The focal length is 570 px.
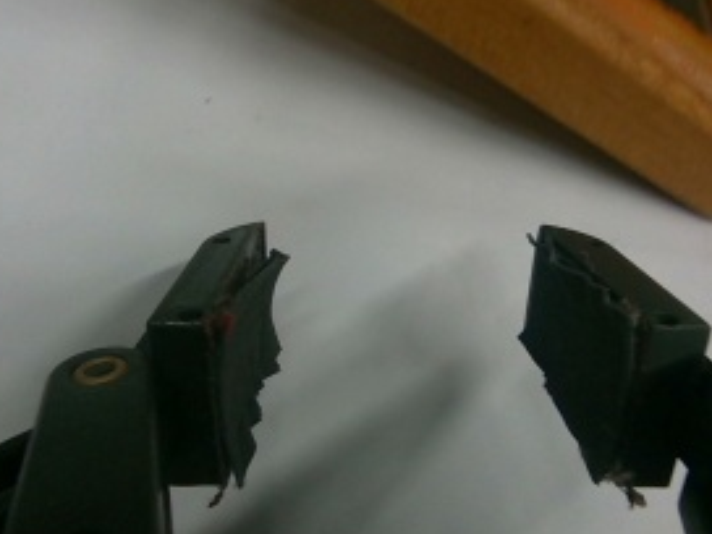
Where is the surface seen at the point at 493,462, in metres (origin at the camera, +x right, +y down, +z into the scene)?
(0.027, 0.038, 0.112)

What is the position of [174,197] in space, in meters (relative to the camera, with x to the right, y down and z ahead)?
(-0.039, -0.015, 0.120)

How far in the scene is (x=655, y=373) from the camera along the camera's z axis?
2.75 inches

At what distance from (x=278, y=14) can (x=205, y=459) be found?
0.13m

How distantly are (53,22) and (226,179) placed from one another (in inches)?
2.34

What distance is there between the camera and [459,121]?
0.15 m

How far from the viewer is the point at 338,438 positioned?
107mm

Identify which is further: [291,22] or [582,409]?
[291,22]

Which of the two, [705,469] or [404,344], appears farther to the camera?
[404,344]

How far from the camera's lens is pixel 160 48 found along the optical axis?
13.8 centimetres

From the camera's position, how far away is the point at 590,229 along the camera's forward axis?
148mm

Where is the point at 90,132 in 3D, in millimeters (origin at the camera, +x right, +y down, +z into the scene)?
(-58, -29, 122)

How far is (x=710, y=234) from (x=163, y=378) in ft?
0.51

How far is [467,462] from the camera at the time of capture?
4.36 inches

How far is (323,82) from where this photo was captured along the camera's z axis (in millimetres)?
147

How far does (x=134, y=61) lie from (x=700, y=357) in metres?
0.13

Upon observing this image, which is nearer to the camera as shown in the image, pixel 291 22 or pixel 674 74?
pixel 674 74

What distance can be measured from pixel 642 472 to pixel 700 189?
104mm

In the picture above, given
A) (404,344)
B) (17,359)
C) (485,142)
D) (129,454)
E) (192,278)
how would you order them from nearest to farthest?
(129,454)
(192,278)
(17,359)
(404,344)
(485,142)

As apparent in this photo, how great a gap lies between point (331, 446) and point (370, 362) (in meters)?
0.02

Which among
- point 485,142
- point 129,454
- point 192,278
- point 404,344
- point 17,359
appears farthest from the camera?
point 485,142

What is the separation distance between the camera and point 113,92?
12.8 centimetres

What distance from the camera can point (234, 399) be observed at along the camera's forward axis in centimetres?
7.4
